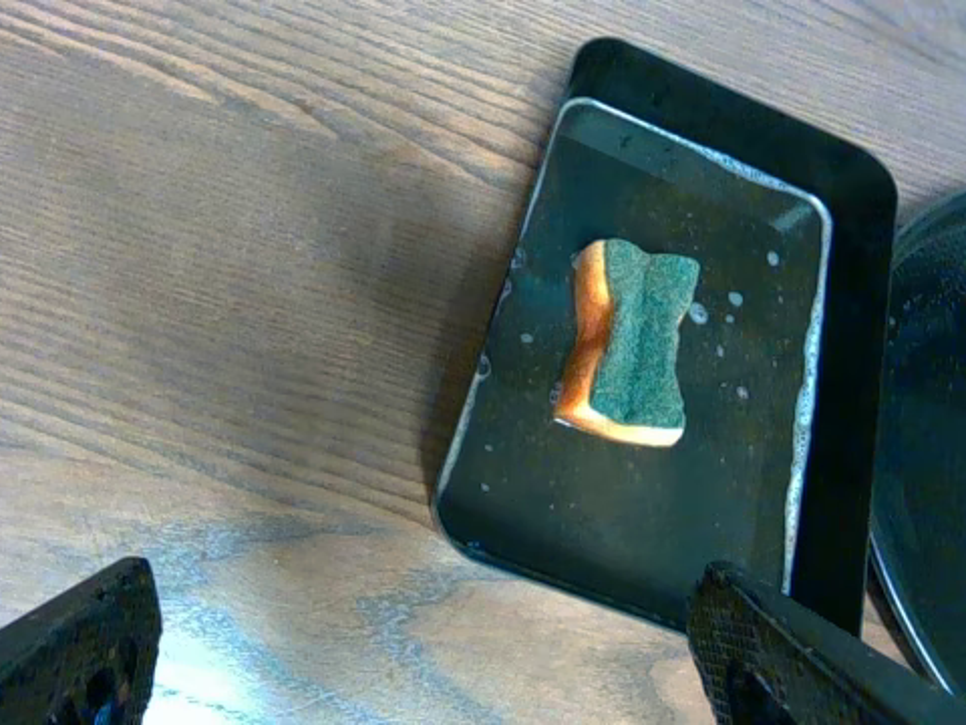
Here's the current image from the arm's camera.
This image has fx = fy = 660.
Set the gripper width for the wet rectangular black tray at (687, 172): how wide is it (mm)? Looks like 182 millimeters.
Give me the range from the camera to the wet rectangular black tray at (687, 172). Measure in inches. The wet rectangular black tray at (687, 172) sits about 14.2 inches away.
